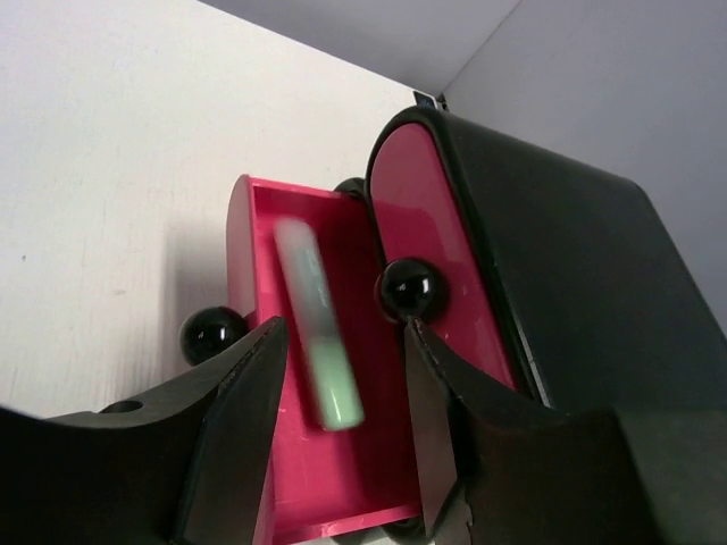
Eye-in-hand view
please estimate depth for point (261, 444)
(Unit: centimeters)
approximately 11.6 cm

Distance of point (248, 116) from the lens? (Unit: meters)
approximately 0.398 m

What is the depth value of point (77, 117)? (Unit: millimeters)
approximately 308 mm

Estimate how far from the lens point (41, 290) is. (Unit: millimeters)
approximately 248 mm

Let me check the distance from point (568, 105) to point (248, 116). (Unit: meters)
approximately 0.333 m

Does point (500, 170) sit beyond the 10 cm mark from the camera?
yes

